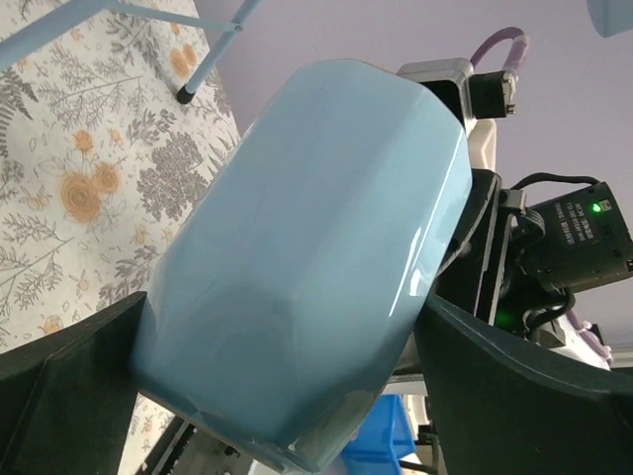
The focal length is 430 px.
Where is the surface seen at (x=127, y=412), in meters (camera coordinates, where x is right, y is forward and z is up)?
(-0.055, 0.118, -0.050)

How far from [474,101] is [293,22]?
52.9cm

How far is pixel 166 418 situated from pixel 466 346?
39.1cm

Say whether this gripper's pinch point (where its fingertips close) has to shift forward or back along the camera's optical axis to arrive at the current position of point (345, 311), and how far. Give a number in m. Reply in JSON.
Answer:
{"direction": "back", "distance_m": 0.043}

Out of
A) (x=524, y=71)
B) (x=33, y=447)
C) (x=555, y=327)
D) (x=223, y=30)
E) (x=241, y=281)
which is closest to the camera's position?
(x=33, y=447)

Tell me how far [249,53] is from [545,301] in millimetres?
593

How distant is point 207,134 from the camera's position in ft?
1.96

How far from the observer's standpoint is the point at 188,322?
0.10 meters

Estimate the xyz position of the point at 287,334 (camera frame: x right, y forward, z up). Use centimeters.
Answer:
(-0.7, 9.8, -2.3)

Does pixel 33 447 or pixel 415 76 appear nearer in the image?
pixel 33 447

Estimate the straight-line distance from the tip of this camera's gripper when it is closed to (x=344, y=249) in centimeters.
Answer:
4.9

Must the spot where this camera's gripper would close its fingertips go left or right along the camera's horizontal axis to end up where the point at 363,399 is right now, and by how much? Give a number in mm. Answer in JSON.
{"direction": "right", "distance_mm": 23}

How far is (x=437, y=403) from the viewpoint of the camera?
0.12 m

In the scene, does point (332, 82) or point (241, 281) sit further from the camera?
point (332, 82)

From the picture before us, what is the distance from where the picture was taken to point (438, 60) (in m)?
0.23

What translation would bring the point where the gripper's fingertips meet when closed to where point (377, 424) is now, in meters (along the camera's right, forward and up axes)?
(0.131, 0.693, -0.348)

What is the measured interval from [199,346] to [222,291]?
1.4cm

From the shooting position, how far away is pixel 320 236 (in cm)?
10.5

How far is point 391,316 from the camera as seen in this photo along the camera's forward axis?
11.2 cm

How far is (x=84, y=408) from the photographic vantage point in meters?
0.09

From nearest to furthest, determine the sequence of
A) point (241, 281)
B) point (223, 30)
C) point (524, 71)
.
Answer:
point (241, 281) → point (223, 30) → point (524, 71)

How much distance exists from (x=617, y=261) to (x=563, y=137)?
19.19 inches

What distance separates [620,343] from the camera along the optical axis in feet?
2.60

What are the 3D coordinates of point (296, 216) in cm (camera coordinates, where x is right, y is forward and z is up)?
(-0.5, 10.7, 0.5)

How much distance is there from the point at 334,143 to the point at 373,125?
0.01 m

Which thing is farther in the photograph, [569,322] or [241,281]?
[569,322]

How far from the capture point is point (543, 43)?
617 millimetres
